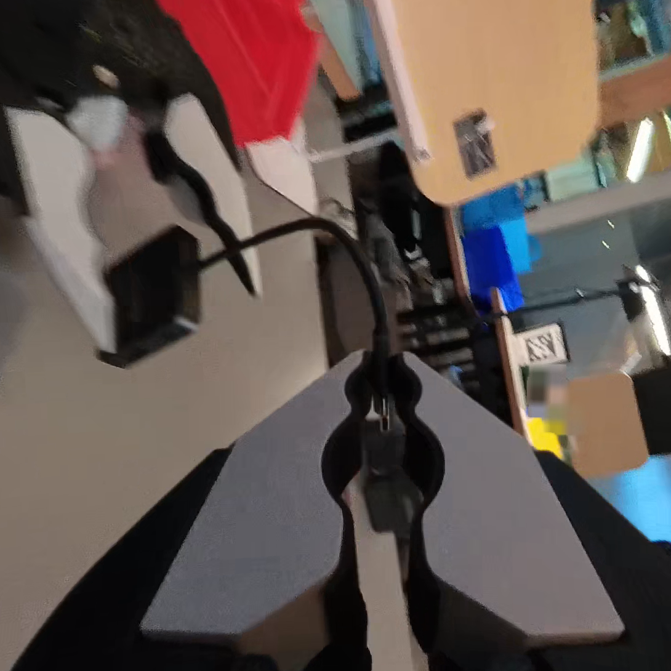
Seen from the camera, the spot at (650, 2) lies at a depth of 427.9 centimetres.
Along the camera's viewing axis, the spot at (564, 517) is 7.4 centimetres out.
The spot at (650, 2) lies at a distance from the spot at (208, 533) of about 569.1 centimetres.
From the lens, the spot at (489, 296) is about 197.0 centimetres away.
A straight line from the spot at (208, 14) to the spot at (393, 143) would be 260.2 centimetres long.
